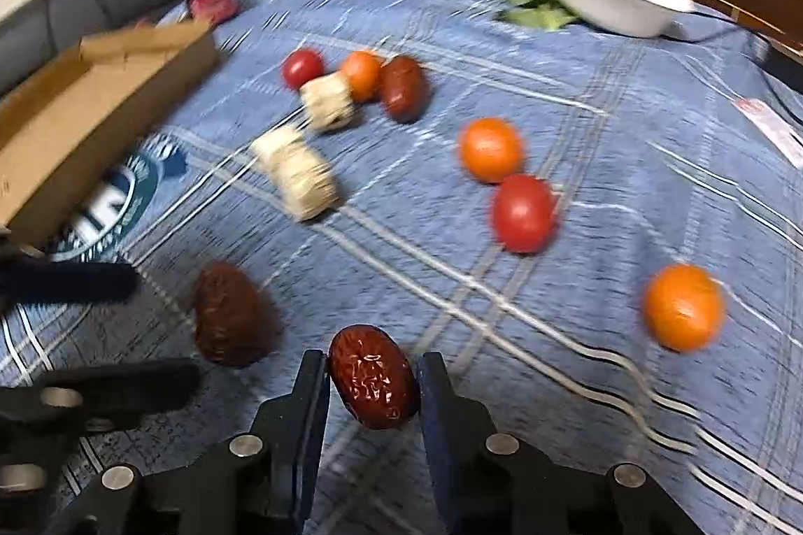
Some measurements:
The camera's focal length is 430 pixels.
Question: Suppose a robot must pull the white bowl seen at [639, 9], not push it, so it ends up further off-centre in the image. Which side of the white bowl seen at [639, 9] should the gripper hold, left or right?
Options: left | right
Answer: right

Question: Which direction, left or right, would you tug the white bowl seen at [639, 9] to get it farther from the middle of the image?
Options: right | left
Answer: right

